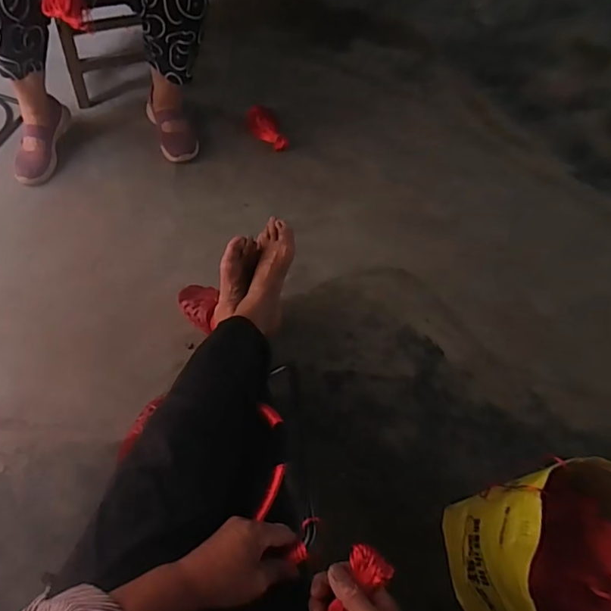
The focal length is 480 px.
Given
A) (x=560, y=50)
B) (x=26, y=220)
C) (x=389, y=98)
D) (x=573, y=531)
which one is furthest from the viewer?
(x=560, y=50)

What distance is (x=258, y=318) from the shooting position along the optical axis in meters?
0.879

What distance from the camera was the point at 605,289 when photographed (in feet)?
3.747

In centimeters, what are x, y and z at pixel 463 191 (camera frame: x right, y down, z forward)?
(38.2, -28.5, 135.9)

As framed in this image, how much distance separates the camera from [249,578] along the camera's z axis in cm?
43.7

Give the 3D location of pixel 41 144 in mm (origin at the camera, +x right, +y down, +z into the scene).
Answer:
(-652, -391, 1106)

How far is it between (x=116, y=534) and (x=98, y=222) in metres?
0.810

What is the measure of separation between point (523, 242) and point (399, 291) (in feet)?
1.206

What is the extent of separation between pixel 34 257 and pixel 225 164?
53.7 cm

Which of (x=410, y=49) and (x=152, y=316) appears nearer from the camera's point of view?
(x=152, y=316)

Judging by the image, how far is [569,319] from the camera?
1143 millimetres

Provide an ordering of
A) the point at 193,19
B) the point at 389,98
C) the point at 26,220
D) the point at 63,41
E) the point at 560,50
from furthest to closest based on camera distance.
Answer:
the point at 560,50, the point at 389,98, the point at 63,41, the point at 26,220, the point at 193,19

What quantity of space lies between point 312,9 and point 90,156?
964 mm

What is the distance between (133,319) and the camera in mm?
975

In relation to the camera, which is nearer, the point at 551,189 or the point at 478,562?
the point at 478,562

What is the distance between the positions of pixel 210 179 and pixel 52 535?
0.890 m

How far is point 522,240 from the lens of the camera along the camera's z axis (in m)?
1.282

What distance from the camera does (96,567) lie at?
0.422 m

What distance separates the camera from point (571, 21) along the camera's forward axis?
1.757 meters

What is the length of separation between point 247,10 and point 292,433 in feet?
5.142

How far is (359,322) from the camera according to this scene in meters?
1.070

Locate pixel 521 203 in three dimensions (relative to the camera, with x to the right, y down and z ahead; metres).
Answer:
(0.496, -0.238, 1.303)
